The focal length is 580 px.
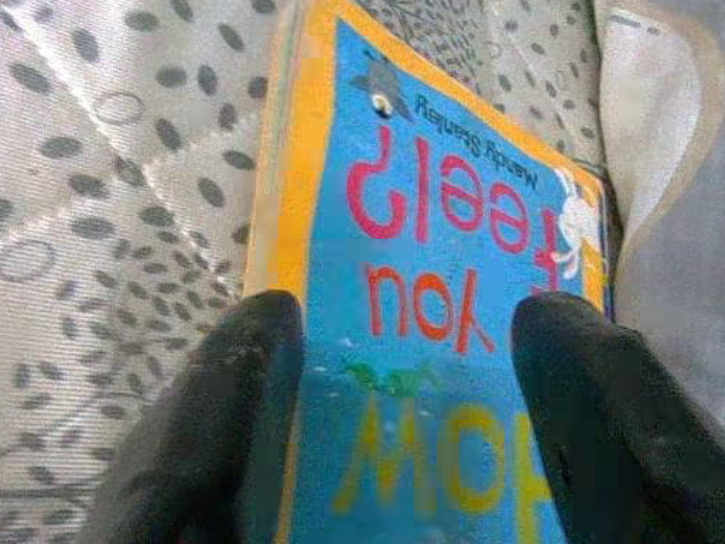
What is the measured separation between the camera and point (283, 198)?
13.5cm

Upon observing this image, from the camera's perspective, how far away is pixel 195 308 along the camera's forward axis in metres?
0.126

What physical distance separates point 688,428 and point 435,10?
0.176 metres

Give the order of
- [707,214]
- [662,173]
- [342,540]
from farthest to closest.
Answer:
[662,173], [707,214], [342,540]

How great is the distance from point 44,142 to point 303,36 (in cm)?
6.7

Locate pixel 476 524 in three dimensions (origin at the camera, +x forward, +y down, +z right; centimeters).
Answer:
(13.5, 6.0, 2.7)

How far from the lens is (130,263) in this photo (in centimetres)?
12.2

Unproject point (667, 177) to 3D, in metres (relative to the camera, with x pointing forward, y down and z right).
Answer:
(0.242, -0.040, 0.130)

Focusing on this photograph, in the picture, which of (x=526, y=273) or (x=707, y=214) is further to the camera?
(x=707, y=214)

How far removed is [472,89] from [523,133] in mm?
30

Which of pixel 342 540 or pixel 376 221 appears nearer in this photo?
pixel 342 540

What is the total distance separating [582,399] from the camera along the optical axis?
7.1 centimetres

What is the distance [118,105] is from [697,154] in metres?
0.214

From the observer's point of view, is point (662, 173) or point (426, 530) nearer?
point (426, 530)

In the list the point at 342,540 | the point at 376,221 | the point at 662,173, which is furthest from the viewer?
the point at 662,173

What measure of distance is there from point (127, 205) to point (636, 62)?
24.4cm

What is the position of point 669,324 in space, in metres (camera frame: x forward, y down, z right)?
(0.226, 0.021, 0.122)

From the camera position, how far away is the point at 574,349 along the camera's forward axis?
0.248ft

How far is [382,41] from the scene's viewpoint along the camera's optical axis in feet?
0.552

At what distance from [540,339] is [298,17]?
110mm

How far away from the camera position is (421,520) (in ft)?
0.412

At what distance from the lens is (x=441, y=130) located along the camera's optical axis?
0.174 m

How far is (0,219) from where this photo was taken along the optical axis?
111 millimetres
